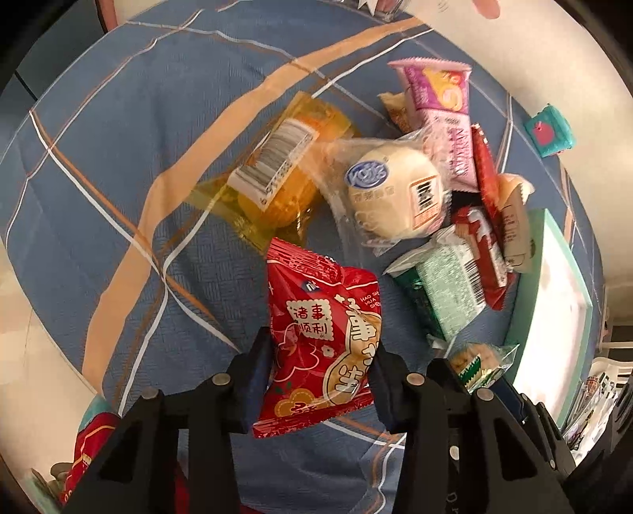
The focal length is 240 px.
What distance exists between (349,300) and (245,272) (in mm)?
65

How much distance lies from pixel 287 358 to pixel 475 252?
146 millimetres

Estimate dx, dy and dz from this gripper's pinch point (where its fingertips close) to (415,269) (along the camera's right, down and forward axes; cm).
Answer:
(6.0, -3.5, 0.6)

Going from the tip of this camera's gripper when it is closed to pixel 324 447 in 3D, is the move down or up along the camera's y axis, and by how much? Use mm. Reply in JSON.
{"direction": "down", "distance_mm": 80}

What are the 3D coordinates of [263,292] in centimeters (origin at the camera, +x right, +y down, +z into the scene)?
(-2.9, 1.2, 13.3)

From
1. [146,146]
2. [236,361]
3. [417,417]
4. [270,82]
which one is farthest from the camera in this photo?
[270,82]

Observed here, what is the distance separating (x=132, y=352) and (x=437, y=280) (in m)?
0.192

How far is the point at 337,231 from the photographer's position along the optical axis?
14.6cm

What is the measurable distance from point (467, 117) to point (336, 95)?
106mm

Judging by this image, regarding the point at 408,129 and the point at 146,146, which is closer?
the point at 146,146

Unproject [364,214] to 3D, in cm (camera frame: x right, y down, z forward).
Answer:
(2.5, -2.9, 12.0)

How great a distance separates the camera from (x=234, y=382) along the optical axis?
7.3cm

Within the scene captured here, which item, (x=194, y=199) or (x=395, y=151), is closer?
(x=395, y=151)

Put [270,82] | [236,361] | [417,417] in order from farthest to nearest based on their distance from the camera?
1. [270,82]
2. [236,361]
3. [417,417]

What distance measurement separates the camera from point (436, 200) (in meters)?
0.118

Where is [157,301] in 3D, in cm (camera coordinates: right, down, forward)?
(-9.1, 1.8, 11.8)

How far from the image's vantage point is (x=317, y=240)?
14.4cm

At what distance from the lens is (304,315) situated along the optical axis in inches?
3.54

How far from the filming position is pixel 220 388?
6.9 cm

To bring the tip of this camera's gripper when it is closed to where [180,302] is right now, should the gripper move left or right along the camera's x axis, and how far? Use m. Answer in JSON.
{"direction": "left", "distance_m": 0.076}

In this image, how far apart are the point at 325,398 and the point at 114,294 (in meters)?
0.135

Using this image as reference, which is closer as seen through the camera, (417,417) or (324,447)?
(417,417)

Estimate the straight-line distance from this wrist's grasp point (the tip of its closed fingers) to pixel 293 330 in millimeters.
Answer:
39

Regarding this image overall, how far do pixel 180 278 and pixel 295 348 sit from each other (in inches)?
3.14

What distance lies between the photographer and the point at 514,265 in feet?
0.470

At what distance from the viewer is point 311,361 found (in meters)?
0.088

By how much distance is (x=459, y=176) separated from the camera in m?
0.144
